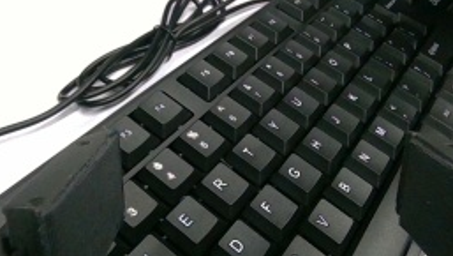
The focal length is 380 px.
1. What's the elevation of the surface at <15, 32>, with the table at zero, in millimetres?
0 millimeters
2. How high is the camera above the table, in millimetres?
142 millimeters
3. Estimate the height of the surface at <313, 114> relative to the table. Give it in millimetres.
19 millimeters
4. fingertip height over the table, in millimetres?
51 millimeters
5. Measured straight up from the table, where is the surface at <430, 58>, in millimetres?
19 millimeters
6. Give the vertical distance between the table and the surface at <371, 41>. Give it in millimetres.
20 millimeters
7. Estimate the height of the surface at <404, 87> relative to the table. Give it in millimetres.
19 millimeters
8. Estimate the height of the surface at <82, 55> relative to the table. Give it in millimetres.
0 millimeters
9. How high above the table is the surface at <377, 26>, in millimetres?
20 millimeters
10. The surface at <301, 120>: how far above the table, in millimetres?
18 millimeters
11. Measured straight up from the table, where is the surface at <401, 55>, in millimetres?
19 millimeters
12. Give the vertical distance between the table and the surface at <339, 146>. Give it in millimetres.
19 millimeters
